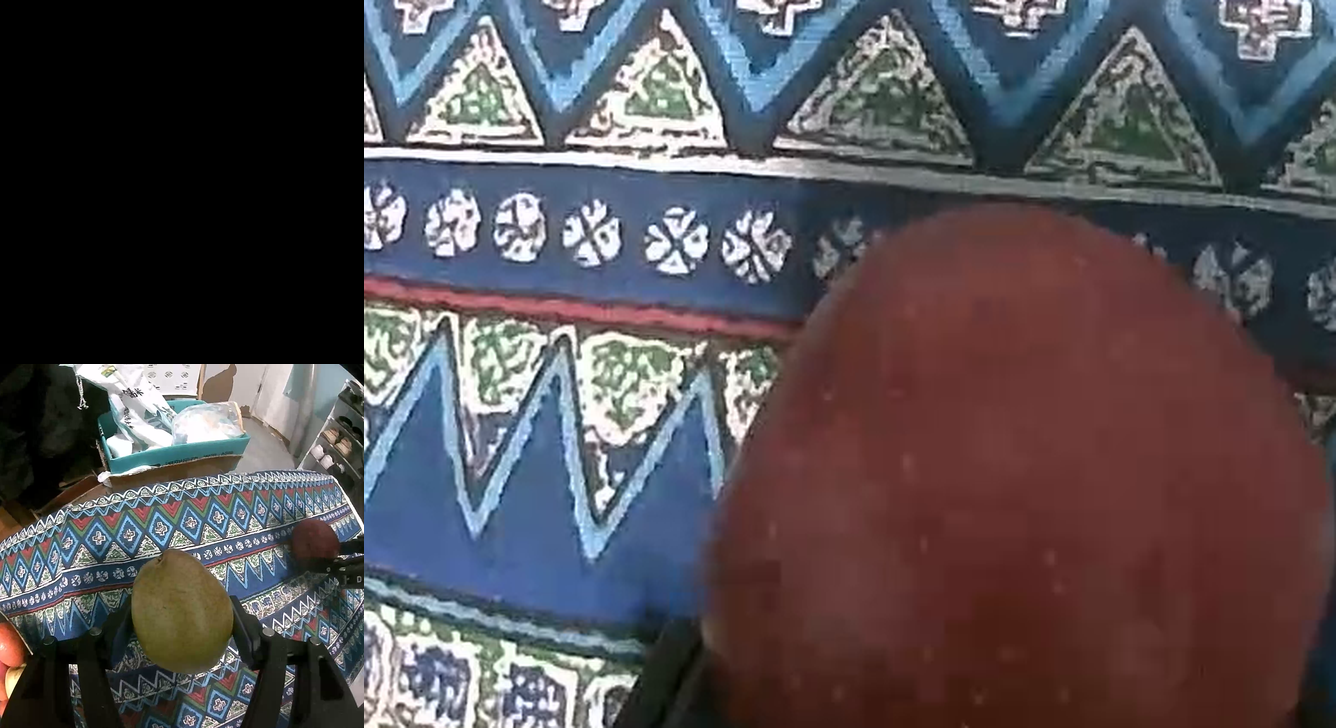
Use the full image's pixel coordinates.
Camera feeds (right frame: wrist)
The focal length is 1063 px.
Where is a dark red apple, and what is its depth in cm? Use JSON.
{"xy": [1018, 545], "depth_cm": 8.3}
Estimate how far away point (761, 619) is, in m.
0.09
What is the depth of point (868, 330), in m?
0.10
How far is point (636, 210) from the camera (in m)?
0.16
